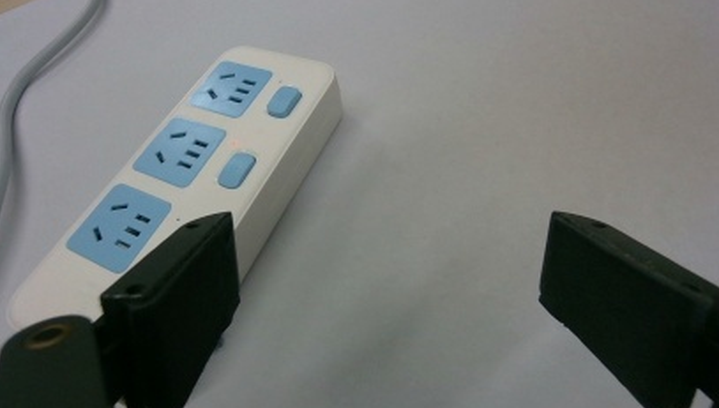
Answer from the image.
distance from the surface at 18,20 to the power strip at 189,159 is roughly 0.28 m
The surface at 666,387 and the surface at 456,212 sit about 0.12 m from each other.
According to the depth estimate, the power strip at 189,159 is 0.17 m from the camera.
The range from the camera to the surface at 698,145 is 0.18 m.
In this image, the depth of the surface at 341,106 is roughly 0.22 m.
